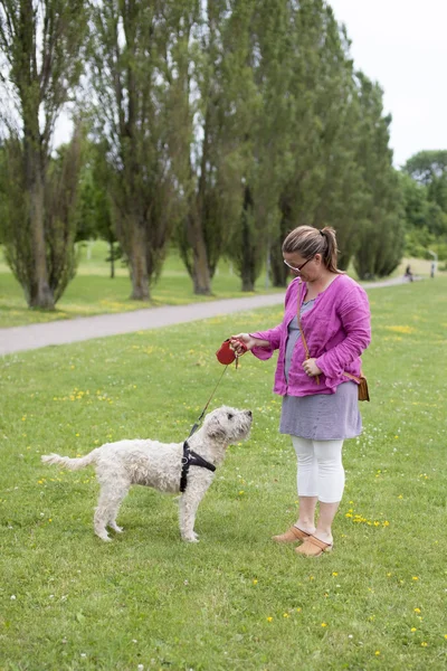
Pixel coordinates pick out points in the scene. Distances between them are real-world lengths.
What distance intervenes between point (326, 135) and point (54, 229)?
86.2 ft

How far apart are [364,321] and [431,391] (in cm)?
733

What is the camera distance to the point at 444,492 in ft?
20.9

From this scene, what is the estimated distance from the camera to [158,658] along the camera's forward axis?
3.53 metres

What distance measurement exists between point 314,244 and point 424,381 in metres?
8.42

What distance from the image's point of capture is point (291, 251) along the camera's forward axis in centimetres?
455

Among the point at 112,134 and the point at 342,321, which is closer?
the point at 342,321

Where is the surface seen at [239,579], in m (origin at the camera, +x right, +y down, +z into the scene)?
(0.11, 1.61, 4.41)

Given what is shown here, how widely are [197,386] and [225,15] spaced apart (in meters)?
25.7

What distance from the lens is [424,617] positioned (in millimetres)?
3982

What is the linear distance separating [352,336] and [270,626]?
6.24 ft

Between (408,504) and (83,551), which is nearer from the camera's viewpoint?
(83,551)

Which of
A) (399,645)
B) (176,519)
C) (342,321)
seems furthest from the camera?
(176,519)

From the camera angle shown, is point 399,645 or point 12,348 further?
point 12,348

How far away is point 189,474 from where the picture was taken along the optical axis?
507 cm

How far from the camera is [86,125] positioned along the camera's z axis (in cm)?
2222

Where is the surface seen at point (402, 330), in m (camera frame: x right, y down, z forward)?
(5.34, -0.15, 19.88)

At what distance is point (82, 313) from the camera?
22609 millimetres

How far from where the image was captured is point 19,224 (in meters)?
21.5

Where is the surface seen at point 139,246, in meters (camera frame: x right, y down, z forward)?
(-3.40, -3.58, 26.95)

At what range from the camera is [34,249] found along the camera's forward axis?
71.3 feet

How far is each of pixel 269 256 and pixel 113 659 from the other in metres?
38.3

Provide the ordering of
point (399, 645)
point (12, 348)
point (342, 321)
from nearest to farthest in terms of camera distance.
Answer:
point (399, 645)
point (342, 321)
point (12, 348)
